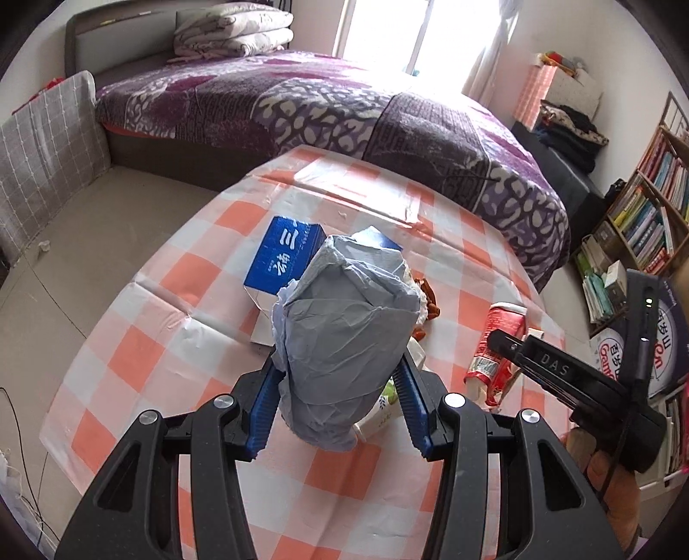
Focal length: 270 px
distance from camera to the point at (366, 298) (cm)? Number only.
9.4

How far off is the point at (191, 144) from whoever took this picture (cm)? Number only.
60.3

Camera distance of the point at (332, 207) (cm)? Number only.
36.8

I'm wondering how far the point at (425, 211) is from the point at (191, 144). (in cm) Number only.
66.4

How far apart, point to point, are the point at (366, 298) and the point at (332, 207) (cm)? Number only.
29.9

